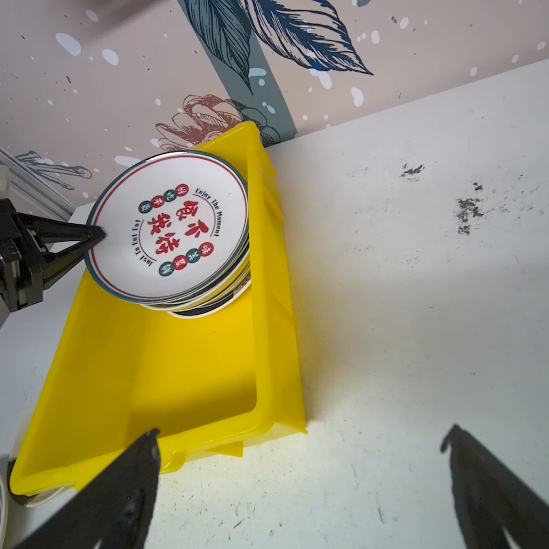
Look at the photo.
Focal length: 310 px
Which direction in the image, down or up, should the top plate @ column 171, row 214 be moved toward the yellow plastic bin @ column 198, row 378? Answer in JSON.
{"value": "down"}
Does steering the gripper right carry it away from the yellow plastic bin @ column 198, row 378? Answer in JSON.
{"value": true}
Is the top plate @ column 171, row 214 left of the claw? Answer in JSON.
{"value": true}
